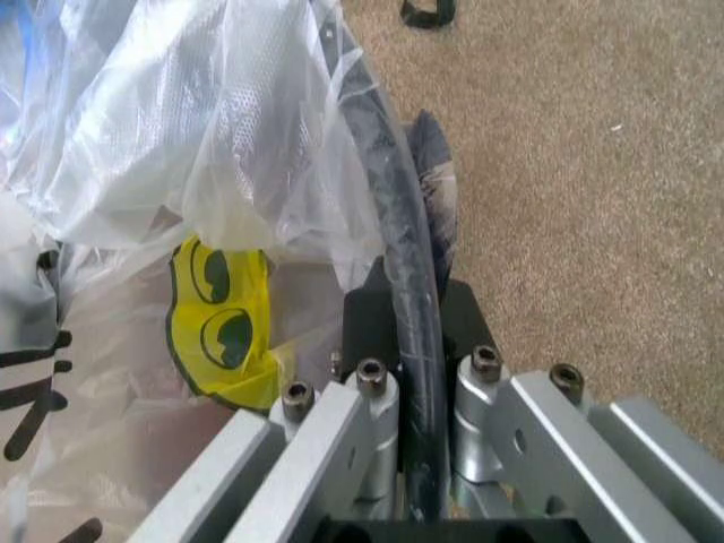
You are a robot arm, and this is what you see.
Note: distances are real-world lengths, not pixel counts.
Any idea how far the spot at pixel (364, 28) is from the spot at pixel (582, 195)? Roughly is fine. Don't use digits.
two hundred seventy-four millimetres

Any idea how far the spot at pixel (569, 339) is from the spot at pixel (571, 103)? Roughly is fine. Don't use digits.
one hundred sixty-four millimetres

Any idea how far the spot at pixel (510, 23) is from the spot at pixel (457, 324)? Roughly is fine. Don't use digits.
three hundred fifty-seven millimetres

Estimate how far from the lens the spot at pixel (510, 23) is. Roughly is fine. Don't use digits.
three hundred sixty-nine millimetres

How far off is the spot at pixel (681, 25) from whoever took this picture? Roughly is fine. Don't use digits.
three hundred eleven millimetres

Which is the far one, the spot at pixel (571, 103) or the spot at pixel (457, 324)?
the spot at pixel (571, 103)

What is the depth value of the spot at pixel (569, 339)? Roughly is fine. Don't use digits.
three hundred twelve millimetres

